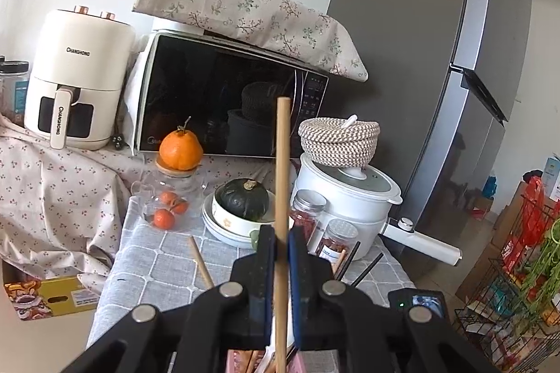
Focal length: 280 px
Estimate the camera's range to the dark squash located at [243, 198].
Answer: Roughly 54.1 centimetres from the viewpoint.
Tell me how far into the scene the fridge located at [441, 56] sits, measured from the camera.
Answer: Somewhere near 62.9 centimetres.
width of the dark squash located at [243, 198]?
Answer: It measures about 10.6 centimetres.
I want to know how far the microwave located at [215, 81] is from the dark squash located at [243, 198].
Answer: About 25.1 centimetres apart.
